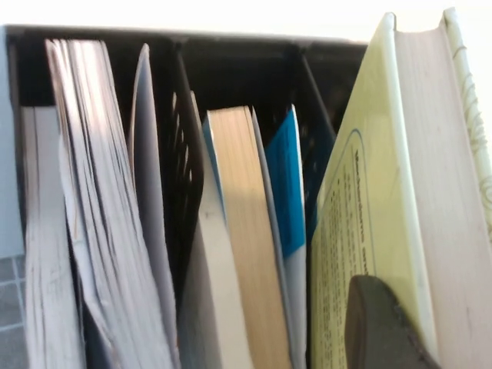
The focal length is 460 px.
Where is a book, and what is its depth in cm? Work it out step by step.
Pixel: (229, 124)
Opposite edges: (231, 242), (272, 235)
Size in the image = √((272 − 231)² + (242 − 235)²) = 42 px
Real size ≈ 2.3 cm
Distance from the camera = focal length × real size ÷ size in the image = 460 × 2.3 ÷ 42 = 25.2 cm
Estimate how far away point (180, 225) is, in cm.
26.6
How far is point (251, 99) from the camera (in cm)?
33.1
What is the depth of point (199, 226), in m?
0.237
